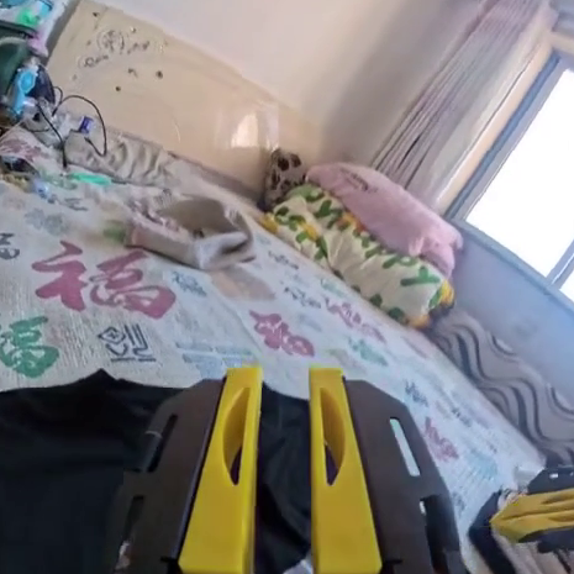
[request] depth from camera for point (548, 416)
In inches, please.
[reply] 45.8
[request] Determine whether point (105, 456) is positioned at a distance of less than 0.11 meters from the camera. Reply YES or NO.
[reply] NO
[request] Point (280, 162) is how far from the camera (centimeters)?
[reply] 221.8
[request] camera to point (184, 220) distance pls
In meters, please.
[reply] 0.871
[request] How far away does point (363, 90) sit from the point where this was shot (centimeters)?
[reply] 241.8
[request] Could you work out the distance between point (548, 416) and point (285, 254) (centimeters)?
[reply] 131.3
